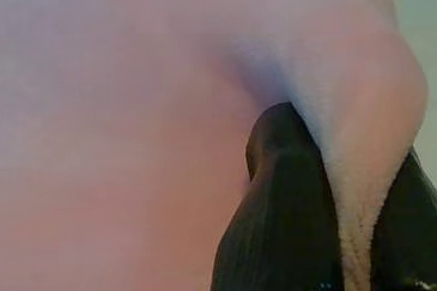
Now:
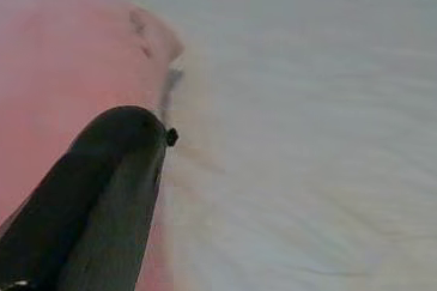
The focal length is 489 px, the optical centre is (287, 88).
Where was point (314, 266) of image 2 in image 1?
out of view
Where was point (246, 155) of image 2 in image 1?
hidden
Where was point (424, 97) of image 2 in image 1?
out of view
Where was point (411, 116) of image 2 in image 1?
out of view
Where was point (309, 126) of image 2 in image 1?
out of view
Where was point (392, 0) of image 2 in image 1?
out of view
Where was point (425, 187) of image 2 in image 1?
out of view
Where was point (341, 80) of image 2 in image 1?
out of view
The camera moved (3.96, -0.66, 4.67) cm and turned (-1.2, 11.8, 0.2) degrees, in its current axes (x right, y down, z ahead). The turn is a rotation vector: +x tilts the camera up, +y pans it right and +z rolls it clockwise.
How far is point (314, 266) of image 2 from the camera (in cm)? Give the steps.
In image 1: out of view, so can't triangulate
Depth by eye: about 34.4 cm
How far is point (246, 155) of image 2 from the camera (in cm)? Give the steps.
In image 1: hidden, so can't triangulate
Depth by eye: about 44.9 cm
